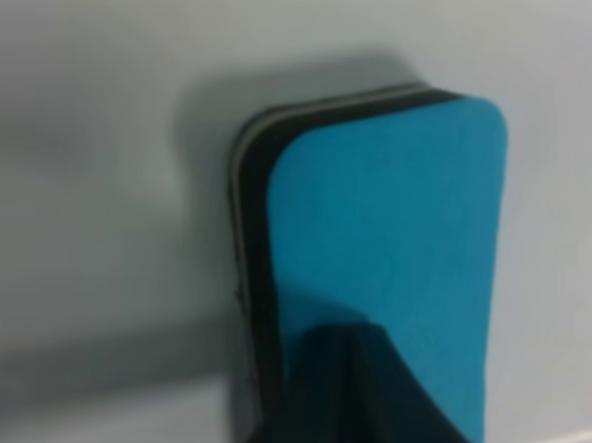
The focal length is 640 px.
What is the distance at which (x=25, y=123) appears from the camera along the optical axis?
9.5 cm

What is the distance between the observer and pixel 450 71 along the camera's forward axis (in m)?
0.12

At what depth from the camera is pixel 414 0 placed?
0.362 ft

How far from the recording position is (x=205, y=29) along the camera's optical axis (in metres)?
0.10

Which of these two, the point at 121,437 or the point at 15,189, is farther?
the point at 121,437

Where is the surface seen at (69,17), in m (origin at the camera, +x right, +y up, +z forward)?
(-0.032, 0.029, 0.092)

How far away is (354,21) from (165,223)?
4.6 cm

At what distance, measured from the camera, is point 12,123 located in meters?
0.10

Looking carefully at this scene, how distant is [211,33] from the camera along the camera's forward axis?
10.0 centimetres

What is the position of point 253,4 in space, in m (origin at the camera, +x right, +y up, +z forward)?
(-0.007, 0.034, 0.101)

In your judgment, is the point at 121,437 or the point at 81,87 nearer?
the point at 81,87

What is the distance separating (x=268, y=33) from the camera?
0.10 meters

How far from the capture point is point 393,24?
111 millimetres

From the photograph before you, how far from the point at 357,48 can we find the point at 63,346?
0.235 ft

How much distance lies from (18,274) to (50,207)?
0.01 m

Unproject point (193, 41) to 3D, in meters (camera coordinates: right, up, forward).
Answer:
(-0.016, 0.028, 0.100)

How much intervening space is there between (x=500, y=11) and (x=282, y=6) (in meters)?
0.04

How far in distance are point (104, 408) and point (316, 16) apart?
3.11 inches

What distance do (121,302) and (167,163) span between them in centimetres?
2.6

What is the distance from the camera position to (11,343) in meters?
0.11
